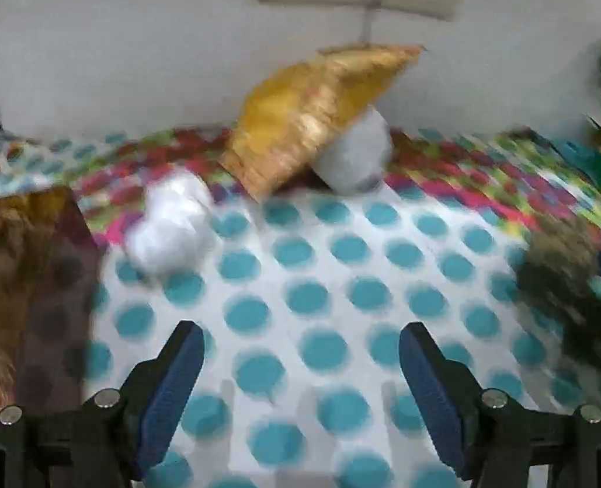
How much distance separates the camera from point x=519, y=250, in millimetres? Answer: 223 mm
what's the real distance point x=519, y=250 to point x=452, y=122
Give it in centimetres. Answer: 16.6 cm
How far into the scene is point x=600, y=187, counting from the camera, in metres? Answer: 0.281 m
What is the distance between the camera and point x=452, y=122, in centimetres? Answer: 32.8 cm
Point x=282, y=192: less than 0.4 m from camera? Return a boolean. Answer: True
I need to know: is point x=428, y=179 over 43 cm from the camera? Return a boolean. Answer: False
